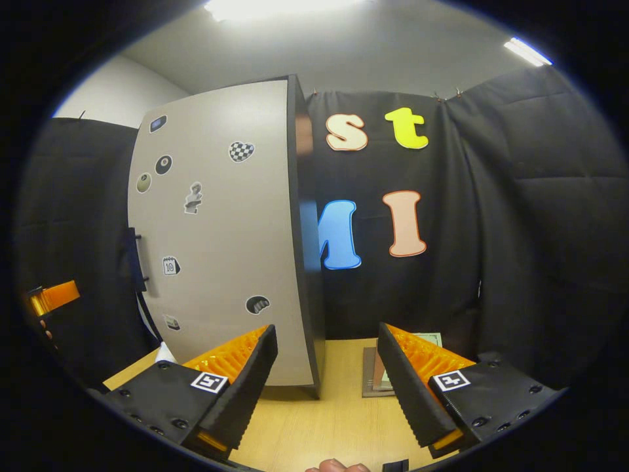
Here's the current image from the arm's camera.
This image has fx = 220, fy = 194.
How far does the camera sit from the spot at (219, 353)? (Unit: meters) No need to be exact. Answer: Its depth is about 0.10 meters.
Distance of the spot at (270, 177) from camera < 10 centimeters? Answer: No
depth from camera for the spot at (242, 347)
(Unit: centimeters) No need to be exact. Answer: Depth: 11 centimeters.
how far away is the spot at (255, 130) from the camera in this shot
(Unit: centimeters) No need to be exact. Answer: Maybe 31 centimeters.
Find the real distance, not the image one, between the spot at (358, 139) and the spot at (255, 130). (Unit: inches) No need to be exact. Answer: Around 25 inches, point to point.
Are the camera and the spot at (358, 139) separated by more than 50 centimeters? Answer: Yes
